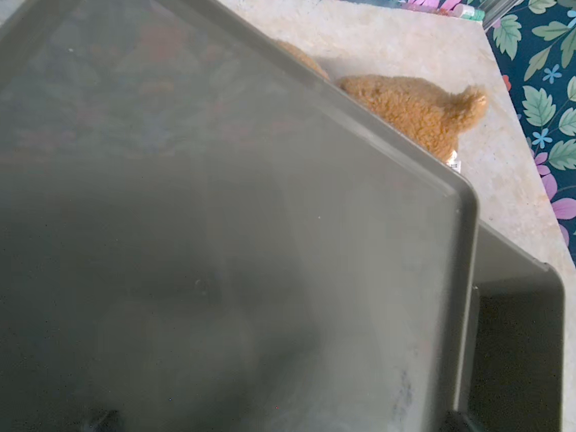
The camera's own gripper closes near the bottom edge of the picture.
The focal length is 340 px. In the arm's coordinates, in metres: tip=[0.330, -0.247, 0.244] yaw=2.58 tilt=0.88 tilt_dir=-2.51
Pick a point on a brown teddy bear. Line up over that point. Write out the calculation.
Brown teddy bear: pixel (431, 115)
Spot straight below the gripper: (266, 420)
Error right in the picture: about 0.172 m
Error up in the picture: about 0.207 m
Picture right, in the arm's axes = (cos(yaw), sin(yaw)) = (cos(2.58), sin(2.58)) = (-0.846, 0.533)
Picture up, in the arm's axes = (-sin(yaw), cos(yaw)) = (-0.533, -0.846)
Move = error right * picture right + error up * picture up = 0.172 * (-0.846, 0.533) + 0.207 * (-0.533, -0.846) = (-0.256, -0.083) m
Target = tip + move = (0.330, -0.247) + (-0.256, -0.083) = (0.074, -0.330) m
Distance to move = sqrt((-0.256)^2 + (-0.083)^2) = 0.269 m
Lined up to begin with (within 0.02 m)? 0.269 >= 0.02, so no
